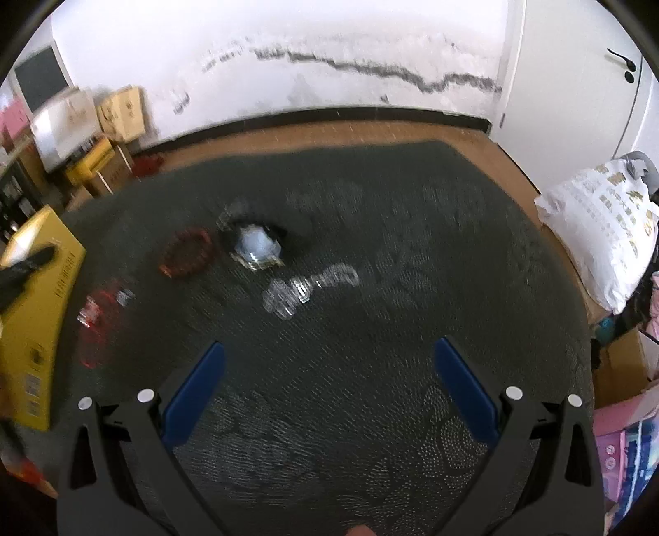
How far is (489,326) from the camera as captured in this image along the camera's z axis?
18.6 cm

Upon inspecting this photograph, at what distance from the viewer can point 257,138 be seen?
1276 mm

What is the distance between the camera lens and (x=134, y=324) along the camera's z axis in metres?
0.197

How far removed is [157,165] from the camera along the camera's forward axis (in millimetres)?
1179

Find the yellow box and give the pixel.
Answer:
[37,313]

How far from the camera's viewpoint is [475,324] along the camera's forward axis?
18.8 cm

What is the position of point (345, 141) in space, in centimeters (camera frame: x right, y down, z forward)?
(7.6, -67.3, 119.3)

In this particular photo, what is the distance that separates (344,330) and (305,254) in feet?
0.272

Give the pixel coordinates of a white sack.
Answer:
(601,231)

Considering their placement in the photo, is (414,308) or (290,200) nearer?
(414,308)

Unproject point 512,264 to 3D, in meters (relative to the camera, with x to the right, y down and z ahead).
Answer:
(0.195, -0.007, 0.220)

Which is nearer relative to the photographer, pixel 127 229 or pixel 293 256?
pixel 293 256

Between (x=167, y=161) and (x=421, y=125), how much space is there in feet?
5.360

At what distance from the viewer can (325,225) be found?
255 mm

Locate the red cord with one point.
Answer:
(97, 326)

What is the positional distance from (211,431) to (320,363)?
104mm

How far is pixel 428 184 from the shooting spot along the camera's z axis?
0.293 metres

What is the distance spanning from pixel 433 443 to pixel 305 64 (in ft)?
5.032

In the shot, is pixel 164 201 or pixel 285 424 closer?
pixel 285 424

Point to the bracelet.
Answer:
(185, 258)

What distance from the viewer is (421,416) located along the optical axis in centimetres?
15.2
